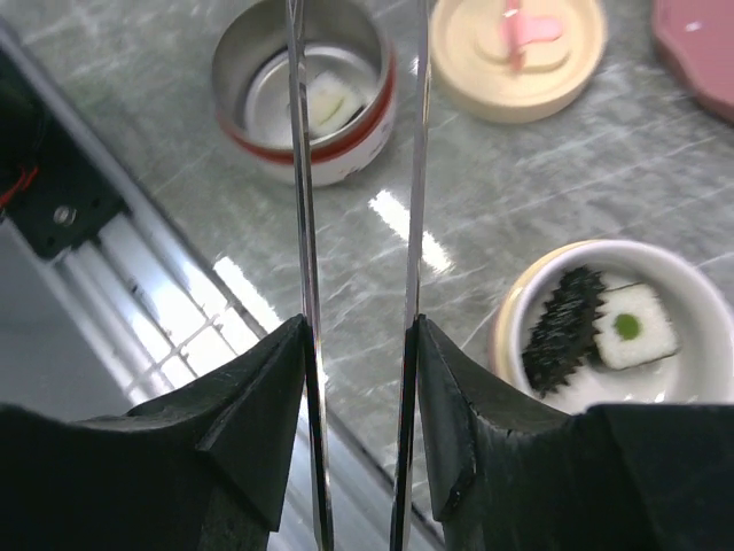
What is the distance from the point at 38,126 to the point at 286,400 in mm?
332

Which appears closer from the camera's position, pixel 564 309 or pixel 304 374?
pixel 304 374

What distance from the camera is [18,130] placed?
0.305 metres

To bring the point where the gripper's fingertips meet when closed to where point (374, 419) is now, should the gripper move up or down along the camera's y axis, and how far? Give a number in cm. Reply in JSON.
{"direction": "down", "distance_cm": 7.1}

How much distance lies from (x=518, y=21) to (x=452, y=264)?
17.0cm

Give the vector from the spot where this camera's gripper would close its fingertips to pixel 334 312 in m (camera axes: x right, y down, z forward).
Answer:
(-0.022, 0.007, 0.143)

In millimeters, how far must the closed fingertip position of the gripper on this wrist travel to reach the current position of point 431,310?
143

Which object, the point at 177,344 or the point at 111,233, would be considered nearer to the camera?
the point at 177,344

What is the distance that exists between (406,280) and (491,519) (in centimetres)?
23.3

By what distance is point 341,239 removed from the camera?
0.990 ft

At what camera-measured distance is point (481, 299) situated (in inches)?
11.21

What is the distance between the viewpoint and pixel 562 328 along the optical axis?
0.231 metres

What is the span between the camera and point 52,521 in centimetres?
4.0

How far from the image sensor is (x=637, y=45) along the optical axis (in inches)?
12.16

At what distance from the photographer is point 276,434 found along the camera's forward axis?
106 millimetres

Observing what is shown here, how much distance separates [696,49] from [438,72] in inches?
6.69

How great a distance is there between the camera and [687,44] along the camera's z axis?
0.971 ft

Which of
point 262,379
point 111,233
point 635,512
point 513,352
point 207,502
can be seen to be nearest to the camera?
point 635,512

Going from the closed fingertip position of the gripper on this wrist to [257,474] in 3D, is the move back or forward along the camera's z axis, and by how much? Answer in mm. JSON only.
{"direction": "back", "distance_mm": 59}

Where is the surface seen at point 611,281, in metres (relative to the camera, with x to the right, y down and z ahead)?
(0.128, 0.005, 0.243)

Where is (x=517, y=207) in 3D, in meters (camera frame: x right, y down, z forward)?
(0.093, -0.043, 0.294)

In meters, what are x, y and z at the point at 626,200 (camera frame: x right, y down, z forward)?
(0.161, -0.047, 0.288)

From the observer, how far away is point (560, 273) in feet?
0.780

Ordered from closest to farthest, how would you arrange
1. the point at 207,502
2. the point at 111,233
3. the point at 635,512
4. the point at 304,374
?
the point at 635,512, the point at 207,502, the point at 304,374, the point at 111,233

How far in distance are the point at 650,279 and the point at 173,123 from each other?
33.2 centimetres

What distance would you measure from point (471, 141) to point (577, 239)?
9.5 centimetres

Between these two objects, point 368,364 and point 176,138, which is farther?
point 176,138
